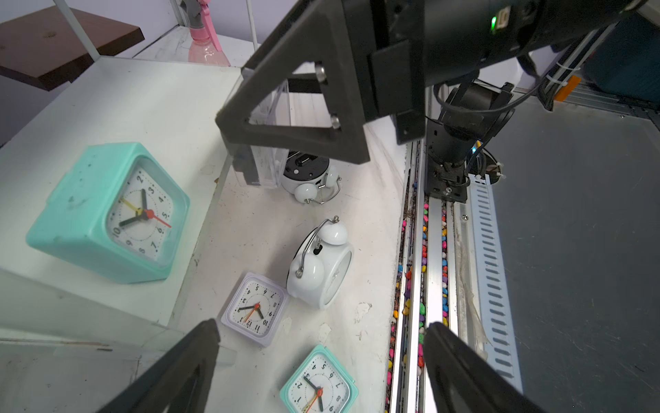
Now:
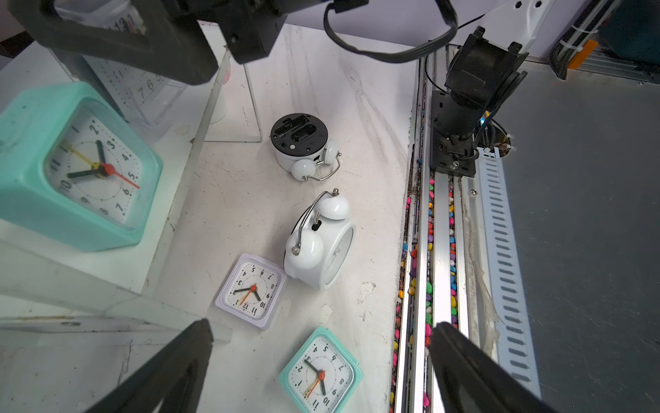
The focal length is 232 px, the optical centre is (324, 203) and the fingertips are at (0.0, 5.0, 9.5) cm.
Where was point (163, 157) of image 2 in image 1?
[190, 195]
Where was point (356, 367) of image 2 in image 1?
[353, 385]
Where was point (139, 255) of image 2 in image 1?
[167, 289]
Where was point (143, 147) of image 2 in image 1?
[177, 190]
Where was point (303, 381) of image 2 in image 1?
[302, 397]
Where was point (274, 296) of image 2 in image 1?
[276, 315]
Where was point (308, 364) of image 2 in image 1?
[307, 381]
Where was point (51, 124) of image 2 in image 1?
[113, 182]
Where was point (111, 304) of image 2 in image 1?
[147, 339]
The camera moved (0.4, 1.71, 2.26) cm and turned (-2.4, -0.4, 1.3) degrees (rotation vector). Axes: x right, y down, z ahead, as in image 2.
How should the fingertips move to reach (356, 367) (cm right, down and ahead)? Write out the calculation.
In image 1: (353, 385)
Lens distortion: small
With the camera's turn undone = (353, 385) rotated by (2.4, 0.4, -1.3) degrees = (358, 369)
Disparity in x = 358 - 356 = 2 px, too small to triangulate
Depth by eye ≈ 22.6 cm
Right of the camera ≈ 3.1 cm
Down from the camera ≈ 14.9 cm
Offset = (right, down, depth) - fingertips = (3.1, 14.9, 22.6) - (0.0, 5.0, 9.5) = (3.1, 9.9, 13.1) cm
Between the fingers? no
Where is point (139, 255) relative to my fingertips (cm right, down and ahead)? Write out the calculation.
In image 1: (167, 289)
Lens distortion: small
With the camera's turn undone = (167, 289) rotated by (2.4, 0.4, -1.3) degrees = (173, 281)
Disparity in x = 173 - 139 = 34 px
Pixels from centre = 173 - 324 = -151 px
Depth = (focal length × move right - pixels from centre × move ahead) / disparity = (232 × 0.4 - (-151) × 2.26) / 34 = (92.8 - (-341.26)) / 34 = 434.06 / 34 = 12.8 cm
Right of the camera ≈ -10.2 cm
Down from the camera ≈ 2.7 cm
Offset = (right, down, depth) - fingertips = (-10.2, 2.7, 12.8) - (0.0, 5.0, 9.5) = (-10.2, -2.3, 3.3) cm
Between the fingers? no
